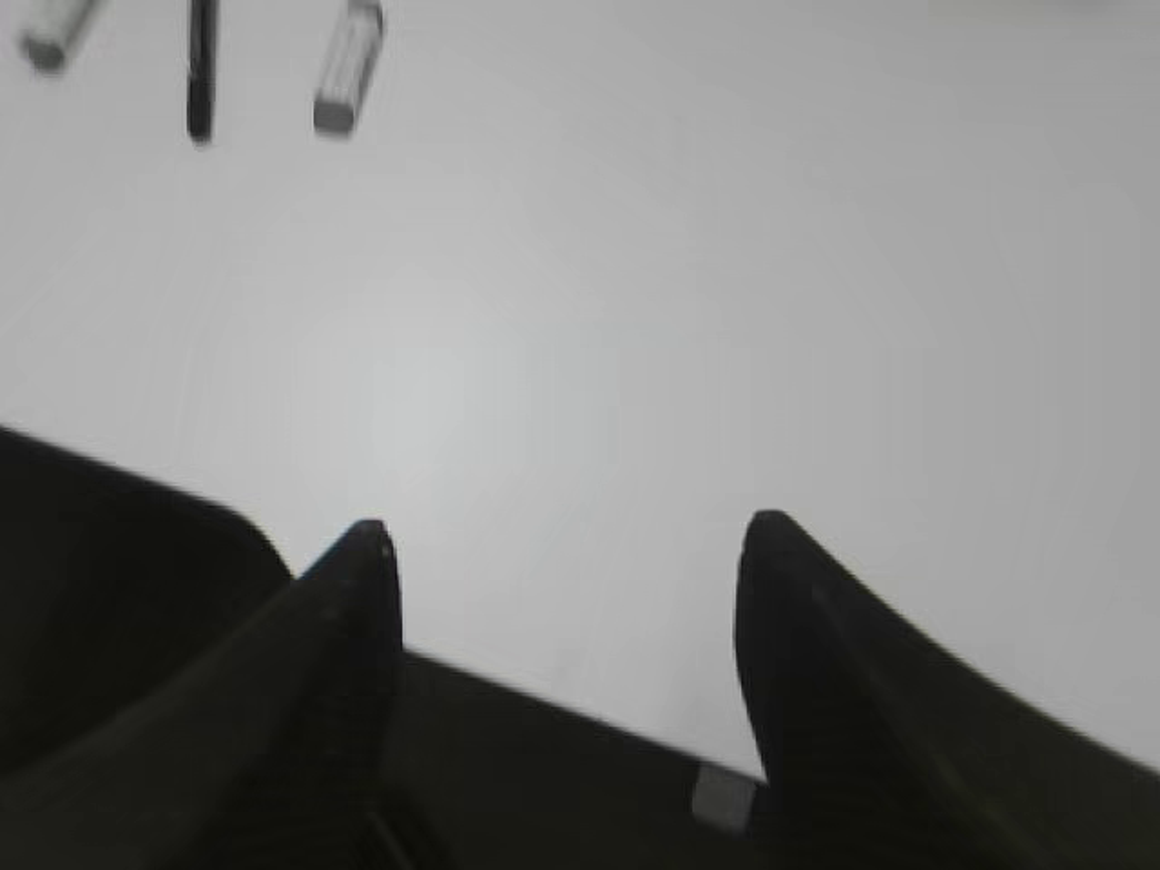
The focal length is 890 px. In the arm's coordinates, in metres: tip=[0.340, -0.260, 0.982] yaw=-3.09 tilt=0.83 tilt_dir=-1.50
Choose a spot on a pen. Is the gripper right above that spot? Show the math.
Pen: at (200, 71)
Where the gripper would land: (575, 702)
Gap right in the image ≈ -0.151 m
Gap up in the image ≈ 0.249 m
Image right, in the arm's axes = (cos(yaw), sin(yaw)) = (cos(-3.09), sin(-3.09)) = (-0.999, -0.052)
Image up, in the arm's axes = (-sin(yaw), cos(yaw)) = (0.052, -0.999)
Move = gap right · image right + gap up · image up = -0.151 · (-0.999, -0.052) + 0.249 · (0.052, -0.999) = (0.164, -0.241) m
New position = tip + move = (0.340, -0.260) + (0.164, -0.241) = (0.504, -0.501) m
Distance to move = √(0.164² + (-0.241)²) = 0.292 m
Lined up (within 0.02 m)? 0.292 ≥ 0.02, so no
